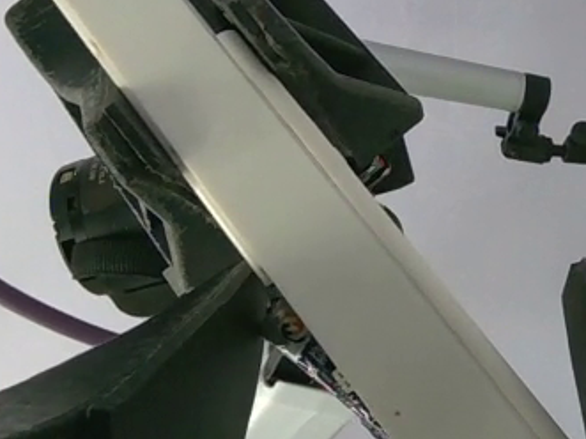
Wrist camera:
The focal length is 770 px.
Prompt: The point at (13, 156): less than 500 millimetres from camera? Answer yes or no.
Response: no

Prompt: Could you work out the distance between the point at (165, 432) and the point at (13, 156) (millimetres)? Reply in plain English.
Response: I'd say 714 millimetres.

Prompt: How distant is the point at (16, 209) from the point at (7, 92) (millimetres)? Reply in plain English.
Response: Just about 112 millimetres.

